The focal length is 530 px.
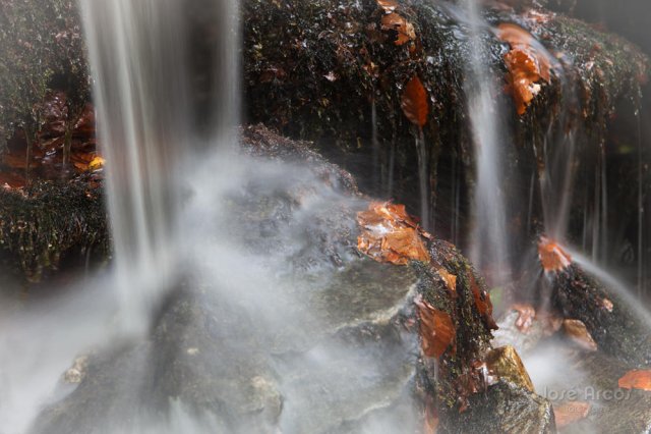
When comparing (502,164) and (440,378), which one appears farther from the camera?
(502,164)

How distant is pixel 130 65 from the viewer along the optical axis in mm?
3260

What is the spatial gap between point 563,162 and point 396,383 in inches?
150

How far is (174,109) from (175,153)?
307 mm

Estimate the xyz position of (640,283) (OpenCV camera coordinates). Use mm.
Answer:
(3772, 798, 6363)

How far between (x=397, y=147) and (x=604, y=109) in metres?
2.58

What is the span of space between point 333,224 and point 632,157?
4.64 meters

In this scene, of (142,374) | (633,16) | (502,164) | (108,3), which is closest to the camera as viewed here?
(142,374)

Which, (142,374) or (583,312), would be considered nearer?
(142,374)

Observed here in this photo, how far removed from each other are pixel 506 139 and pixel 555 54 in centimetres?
118

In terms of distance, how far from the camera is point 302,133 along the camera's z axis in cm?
439

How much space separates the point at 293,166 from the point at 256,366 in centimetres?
170

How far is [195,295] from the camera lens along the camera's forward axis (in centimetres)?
283

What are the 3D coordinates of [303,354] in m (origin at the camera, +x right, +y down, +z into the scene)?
(-0.11, 0.66, 2.55)

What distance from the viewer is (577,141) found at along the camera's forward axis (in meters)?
5.45

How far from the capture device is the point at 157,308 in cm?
296

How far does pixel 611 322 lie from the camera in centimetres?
500

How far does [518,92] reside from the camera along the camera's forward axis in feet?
15.9

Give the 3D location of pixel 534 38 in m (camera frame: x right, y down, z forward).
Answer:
(2.10, -1.79, 5.34)

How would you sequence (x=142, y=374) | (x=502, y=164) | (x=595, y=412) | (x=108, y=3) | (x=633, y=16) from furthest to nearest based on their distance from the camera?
(x=633, y=16)
(x=502, y=164)
(x=595, y=412)
(x=108, y=3)
(x=142, y=374)

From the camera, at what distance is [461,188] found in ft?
16.0

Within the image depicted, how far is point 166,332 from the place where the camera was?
2709mm

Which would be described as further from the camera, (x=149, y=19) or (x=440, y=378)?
(x=149, y=19)
